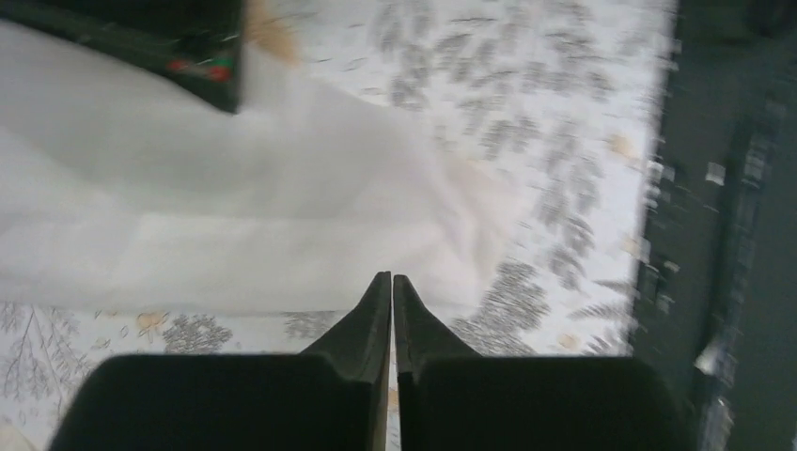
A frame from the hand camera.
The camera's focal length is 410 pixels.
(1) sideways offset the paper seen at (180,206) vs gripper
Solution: Left by 134 millimeters.
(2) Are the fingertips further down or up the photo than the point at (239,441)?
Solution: Up.
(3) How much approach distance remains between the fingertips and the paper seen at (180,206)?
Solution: Around 89 millimeters.
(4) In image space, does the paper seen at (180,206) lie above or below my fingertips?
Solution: Above.
